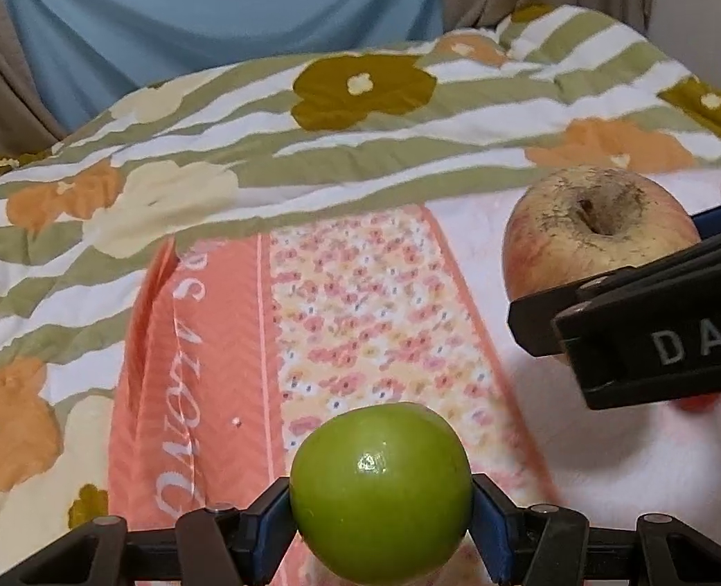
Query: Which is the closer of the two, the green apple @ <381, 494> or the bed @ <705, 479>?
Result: green apple
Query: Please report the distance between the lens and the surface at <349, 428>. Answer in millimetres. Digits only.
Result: 124
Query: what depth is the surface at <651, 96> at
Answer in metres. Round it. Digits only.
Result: 0.79
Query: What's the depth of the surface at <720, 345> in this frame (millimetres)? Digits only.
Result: 64
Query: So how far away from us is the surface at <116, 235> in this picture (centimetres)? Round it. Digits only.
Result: 73
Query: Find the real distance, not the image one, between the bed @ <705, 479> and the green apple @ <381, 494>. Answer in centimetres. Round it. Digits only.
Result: 16
